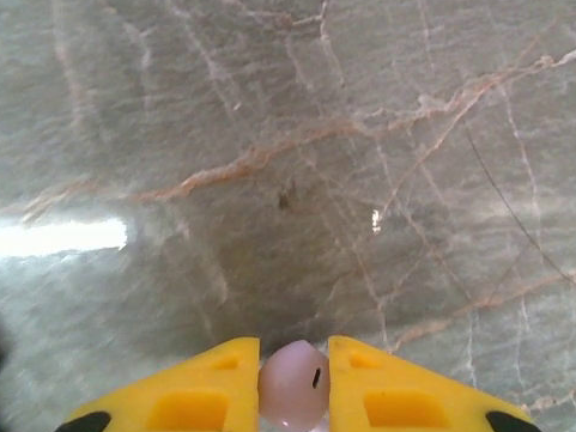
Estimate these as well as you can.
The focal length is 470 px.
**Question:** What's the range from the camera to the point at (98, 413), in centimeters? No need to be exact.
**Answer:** around 7 centimeters

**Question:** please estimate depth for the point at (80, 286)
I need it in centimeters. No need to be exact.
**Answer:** around 9 centimeters

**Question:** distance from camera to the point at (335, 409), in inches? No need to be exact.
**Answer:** around 3 inches

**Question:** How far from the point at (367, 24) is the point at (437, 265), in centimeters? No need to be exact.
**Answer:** around 5 centimeters

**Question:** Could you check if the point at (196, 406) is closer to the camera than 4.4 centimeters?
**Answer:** no

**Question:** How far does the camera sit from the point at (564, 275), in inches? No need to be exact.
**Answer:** around 4 inches

